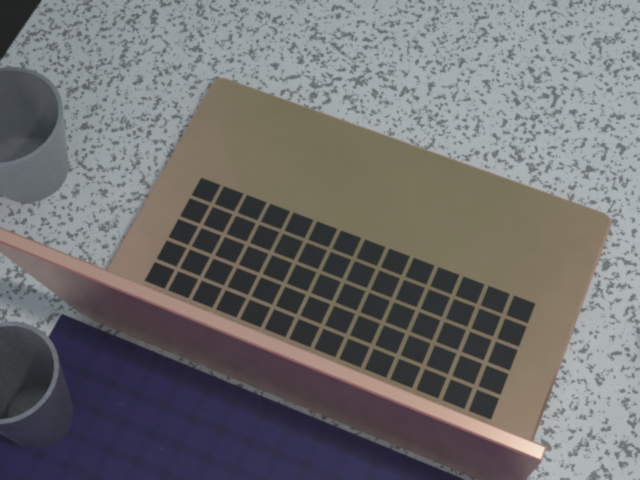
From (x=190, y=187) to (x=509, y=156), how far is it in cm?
24.4

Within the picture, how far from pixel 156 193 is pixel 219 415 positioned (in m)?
0.177

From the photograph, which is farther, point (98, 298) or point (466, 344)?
point (466, 344)

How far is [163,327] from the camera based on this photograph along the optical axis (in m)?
0.679

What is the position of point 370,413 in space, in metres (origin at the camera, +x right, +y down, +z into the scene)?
(0.029, 0.100, 0.659)

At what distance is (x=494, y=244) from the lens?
824 millimetres

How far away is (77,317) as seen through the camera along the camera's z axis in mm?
819

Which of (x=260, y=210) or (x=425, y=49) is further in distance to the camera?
(x=425, y=49)

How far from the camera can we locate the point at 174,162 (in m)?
0.861

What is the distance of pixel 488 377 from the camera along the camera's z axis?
2.553ft

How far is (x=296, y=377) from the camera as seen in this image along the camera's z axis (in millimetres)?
642

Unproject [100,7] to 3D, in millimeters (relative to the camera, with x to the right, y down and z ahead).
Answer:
(-182, -193, 944)

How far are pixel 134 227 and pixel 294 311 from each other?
0.137 m

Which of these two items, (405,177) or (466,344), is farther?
(405,177)

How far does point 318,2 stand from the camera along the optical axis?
941mm

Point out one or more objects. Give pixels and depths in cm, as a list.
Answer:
- cup [29,385]: 79.0 cm

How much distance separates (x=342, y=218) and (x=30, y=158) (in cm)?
22.6

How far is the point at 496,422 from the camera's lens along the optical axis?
76.5 cm
